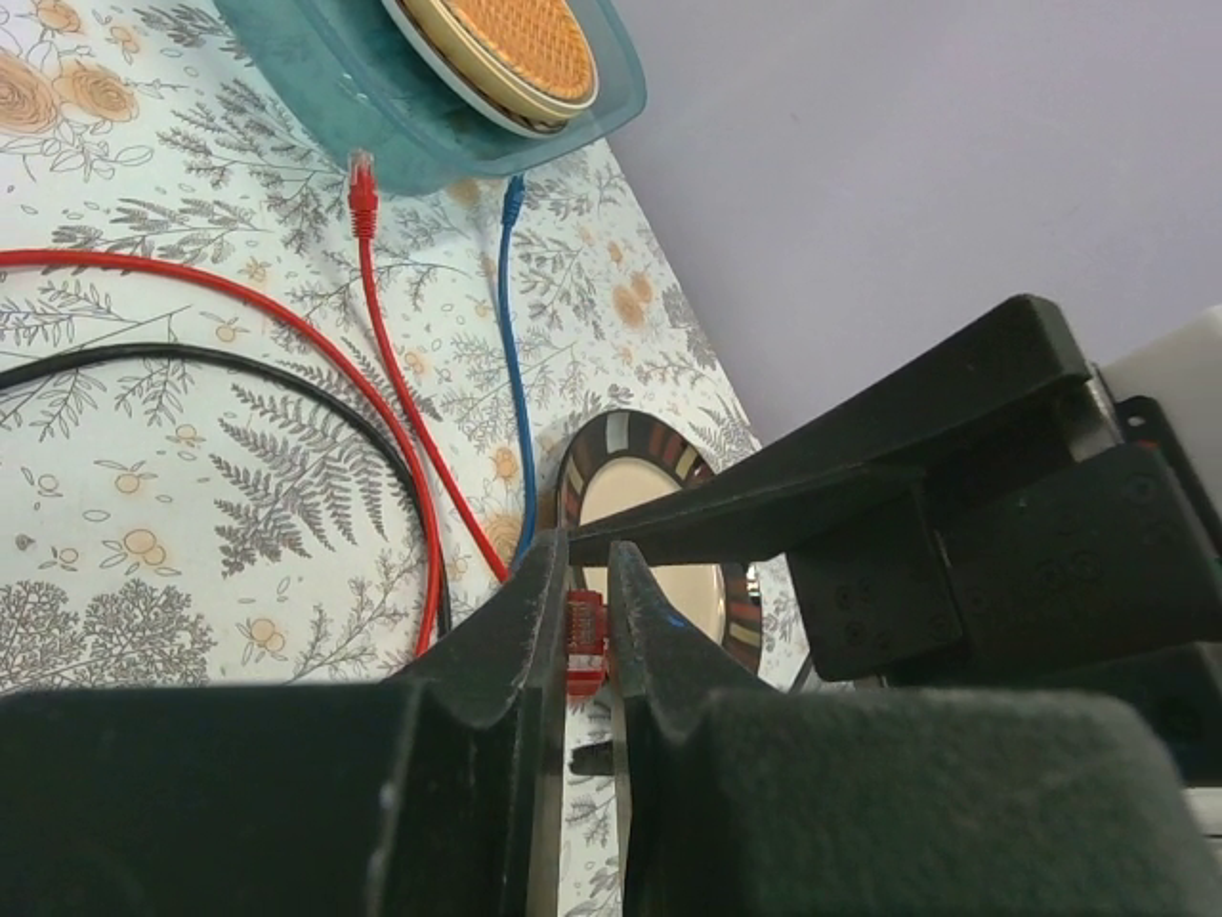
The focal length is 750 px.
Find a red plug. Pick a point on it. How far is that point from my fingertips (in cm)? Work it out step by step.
Where the fingertips would meet: at (589, 556), depth ≈ 14.9 cm
Red plug: at (363, 190), depth ≈ 43.0 cm
Ahead = object depth − fingertip depth = 43.0 − 14.9 = 28.1 cm
Right of the fingertips ≈ -13.3 cm
Down from the fingertips ≈ -17.7 cm
Total distance = √(ahead² + right² + down²) = √(28.1² + (-13.3)² + (-17.7)²) = 35.8 cm
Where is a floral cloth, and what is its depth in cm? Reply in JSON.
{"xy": [205, 530], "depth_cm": 31.2}
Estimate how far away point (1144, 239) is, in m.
0.569
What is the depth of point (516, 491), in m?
0.459
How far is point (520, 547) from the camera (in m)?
0.438
